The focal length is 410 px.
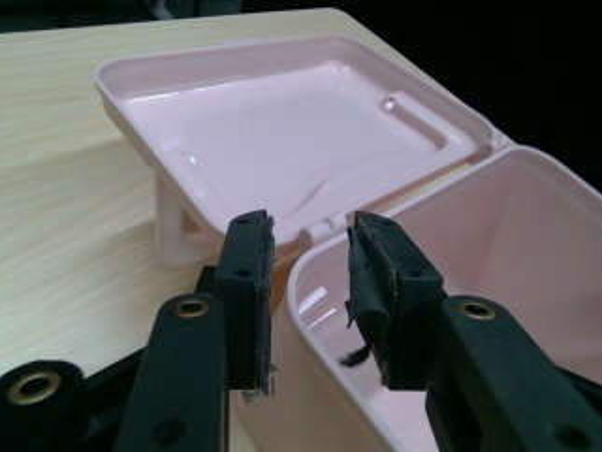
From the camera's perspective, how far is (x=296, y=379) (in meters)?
0.154

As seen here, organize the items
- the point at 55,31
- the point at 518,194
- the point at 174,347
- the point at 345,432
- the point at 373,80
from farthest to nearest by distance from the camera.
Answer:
the point at 55,31, the point at 373,80, the point at 518,194, the point at 345,432, the point at 174,347

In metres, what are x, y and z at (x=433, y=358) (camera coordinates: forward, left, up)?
(0.078, -0.025, -0.025)

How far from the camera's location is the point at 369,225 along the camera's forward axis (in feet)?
0.354

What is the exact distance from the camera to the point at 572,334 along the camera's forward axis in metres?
0.286

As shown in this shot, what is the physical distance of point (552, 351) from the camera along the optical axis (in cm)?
30.1

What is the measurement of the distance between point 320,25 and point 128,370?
62.1cm

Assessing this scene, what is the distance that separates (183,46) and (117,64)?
263mm

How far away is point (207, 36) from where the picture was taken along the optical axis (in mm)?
483

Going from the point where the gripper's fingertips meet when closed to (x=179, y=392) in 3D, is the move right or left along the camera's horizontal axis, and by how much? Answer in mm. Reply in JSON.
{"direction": "left", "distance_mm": 19}

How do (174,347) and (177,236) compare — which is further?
(177,236)

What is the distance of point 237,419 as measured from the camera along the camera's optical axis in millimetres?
225

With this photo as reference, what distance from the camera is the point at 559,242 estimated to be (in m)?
0.271

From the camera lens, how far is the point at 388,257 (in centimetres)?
8.8

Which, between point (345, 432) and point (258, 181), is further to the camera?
point (258, 181)

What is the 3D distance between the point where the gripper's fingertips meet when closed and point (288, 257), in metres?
0.056

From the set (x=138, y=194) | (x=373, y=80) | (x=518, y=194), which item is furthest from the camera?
(x=373, y=80)

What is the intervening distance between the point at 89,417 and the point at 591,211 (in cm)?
28.4

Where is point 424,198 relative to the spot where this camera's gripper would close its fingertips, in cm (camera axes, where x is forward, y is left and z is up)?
(8.7, -5.6, 2.0)

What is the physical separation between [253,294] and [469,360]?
38mm

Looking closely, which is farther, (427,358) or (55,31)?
(55,31)

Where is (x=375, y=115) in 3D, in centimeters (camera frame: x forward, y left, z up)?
(30.6, -5.5, 8.2)

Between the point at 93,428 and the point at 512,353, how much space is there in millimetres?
64

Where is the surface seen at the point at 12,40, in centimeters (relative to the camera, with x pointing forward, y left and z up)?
(37.0, 27.7, 17.8)

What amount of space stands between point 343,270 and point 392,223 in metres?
0.084

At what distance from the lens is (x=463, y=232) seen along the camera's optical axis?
0.977 ft

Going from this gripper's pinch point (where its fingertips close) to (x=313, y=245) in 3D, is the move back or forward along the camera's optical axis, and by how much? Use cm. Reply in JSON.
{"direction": "forward", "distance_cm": 4.5}
